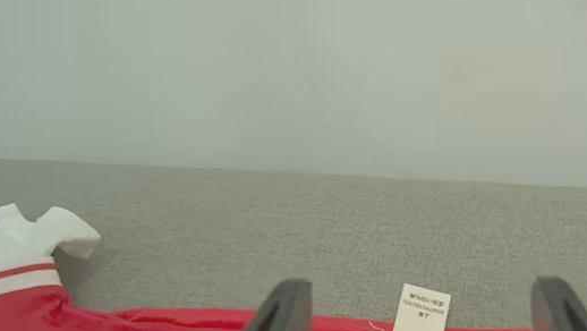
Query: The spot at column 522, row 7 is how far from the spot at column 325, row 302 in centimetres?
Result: approx. 35.2 cm
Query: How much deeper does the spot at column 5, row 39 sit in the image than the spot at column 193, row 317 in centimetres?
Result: approx. 41.2 cm
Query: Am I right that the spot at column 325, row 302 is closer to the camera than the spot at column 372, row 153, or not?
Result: yep
